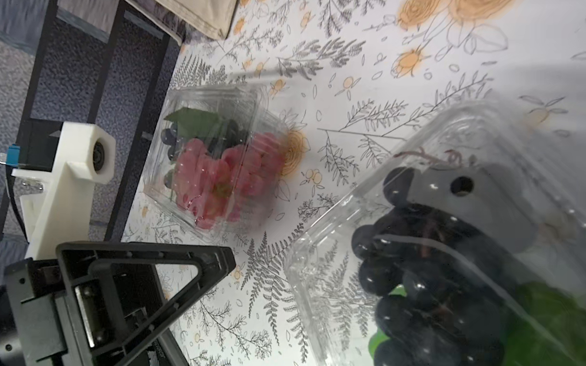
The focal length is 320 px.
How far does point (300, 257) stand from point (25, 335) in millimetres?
193

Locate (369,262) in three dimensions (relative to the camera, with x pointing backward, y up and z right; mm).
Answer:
(-158, -36, 35)

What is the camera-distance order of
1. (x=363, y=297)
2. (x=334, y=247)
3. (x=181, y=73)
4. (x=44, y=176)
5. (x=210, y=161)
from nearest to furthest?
(x=44, y=176), (x=363, y=297), (x=334, y=247), (x=210, y=161), (x=181, y=73)

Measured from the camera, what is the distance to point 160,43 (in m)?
0.59

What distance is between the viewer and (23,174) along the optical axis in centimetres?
17.4

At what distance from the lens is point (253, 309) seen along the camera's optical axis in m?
0.29

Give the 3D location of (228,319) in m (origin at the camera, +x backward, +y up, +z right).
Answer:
(-0.311, -0.130, -0.065)

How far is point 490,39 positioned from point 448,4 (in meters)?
0.04

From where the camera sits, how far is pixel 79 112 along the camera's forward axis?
1.716ft

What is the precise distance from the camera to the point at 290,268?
0.27 m

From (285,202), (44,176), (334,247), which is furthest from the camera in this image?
(285,202)

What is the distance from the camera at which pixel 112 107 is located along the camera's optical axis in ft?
1.83

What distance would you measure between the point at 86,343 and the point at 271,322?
17.2cm

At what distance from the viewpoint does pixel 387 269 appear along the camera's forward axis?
0.502ft

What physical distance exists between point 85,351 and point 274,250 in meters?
0.18

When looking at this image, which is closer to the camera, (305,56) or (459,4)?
(459,4)

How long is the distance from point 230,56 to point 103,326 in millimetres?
365

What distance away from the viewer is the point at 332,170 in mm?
276

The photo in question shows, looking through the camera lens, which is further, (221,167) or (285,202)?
(285,202)

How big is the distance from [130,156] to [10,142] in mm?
191

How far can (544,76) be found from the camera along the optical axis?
20.0 cm

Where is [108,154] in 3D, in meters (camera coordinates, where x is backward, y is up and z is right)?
(-0.203, 0.018, -0.124)

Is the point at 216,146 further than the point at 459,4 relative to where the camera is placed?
Yes
